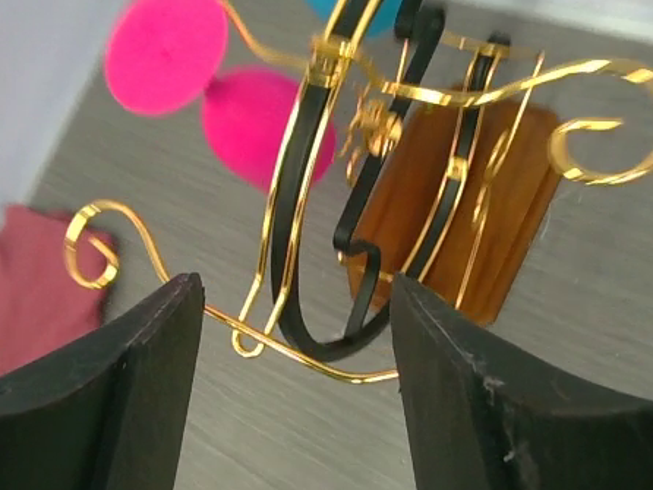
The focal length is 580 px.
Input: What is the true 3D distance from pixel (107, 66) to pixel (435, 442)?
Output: 0.273 m
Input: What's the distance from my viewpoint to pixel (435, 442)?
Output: 0.104 m
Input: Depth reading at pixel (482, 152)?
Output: 0.490 m
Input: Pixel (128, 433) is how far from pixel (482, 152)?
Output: 0.446 m
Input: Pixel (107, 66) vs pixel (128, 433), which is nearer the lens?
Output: Pixel (128, 433)
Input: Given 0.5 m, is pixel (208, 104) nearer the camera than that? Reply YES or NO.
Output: YES
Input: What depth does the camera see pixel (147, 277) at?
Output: 0.591 m
